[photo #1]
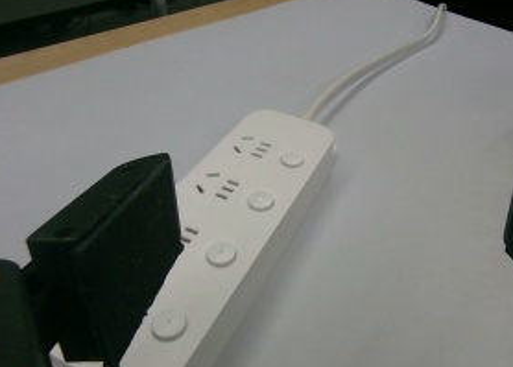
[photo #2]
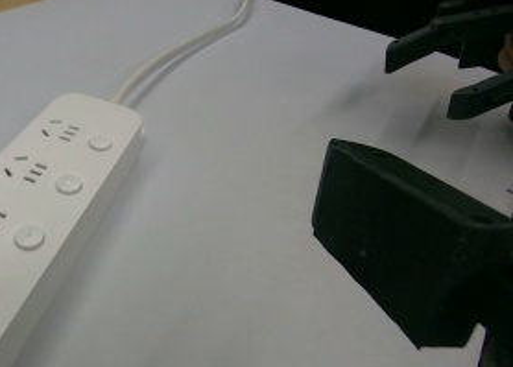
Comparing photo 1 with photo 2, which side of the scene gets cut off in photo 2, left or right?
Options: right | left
left
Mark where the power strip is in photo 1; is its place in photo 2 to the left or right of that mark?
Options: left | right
left
